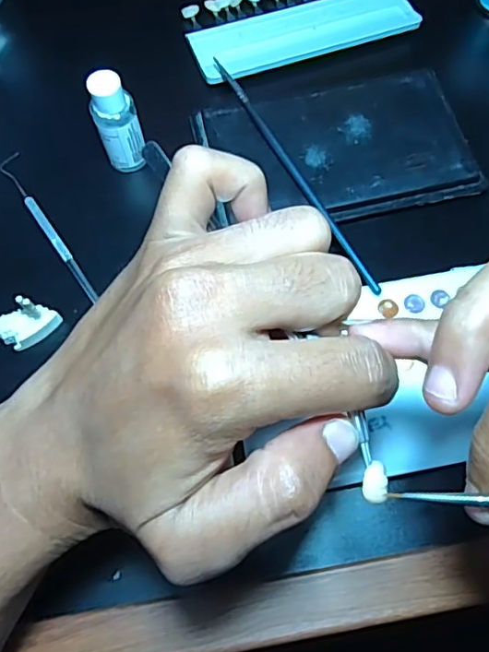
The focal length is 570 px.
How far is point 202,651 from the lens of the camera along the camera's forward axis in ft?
0.80

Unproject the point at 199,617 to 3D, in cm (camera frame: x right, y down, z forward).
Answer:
(-1.8, 12.0, 24.6)

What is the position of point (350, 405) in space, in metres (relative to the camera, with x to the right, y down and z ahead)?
(0.030, 0.022, 0.159)

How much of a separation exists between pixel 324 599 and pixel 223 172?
18.3 centimetres

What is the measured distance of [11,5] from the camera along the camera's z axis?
41.5 cm

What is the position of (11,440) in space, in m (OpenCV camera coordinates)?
(-0.074, 0.036, 0.189)

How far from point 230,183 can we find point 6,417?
107 millimetres

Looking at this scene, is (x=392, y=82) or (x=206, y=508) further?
(x=392, y=82)

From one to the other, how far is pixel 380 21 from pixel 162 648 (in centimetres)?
37.3

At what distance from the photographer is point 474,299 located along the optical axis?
5.46 inches

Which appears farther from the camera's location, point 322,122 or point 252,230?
point 322,122

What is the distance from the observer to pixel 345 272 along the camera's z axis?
0.17 meters

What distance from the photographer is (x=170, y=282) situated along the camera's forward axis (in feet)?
0.51

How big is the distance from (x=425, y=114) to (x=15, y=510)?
290 millimetres

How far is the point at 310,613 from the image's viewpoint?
246mm

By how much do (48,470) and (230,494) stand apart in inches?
2.40

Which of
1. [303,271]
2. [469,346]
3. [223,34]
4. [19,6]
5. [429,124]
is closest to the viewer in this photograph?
[469,346]

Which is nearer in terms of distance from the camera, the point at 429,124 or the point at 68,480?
the point at 68,480

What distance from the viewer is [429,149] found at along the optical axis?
31.3 centimetres

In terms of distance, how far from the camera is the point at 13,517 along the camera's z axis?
182mm

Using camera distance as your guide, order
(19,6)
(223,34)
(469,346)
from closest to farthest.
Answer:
(469,346), (223,34), (19,6)

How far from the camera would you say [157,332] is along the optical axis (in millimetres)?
156

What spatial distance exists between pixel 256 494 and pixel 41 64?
412mm
